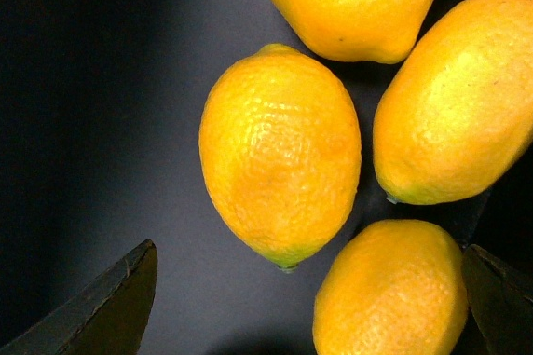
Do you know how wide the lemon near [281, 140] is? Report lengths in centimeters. 7 centimeters
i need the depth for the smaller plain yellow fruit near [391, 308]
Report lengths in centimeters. 13 centimeters
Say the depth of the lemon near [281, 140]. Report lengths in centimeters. 12 centimeters
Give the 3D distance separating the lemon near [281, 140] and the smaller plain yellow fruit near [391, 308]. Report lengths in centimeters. 7 centimeters
